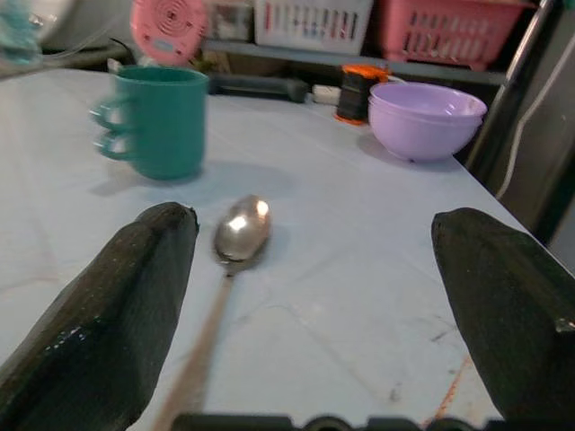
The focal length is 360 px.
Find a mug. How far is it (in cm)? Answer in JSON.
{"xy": [172, 145], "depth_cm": 31.5}
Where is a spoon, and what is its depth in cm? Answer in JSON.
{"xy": [244, 229], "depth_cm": 24.8}
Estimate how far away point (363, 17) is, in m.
0.663
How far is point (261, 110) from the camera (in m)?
0.590
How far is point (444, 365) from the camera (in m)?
0.188
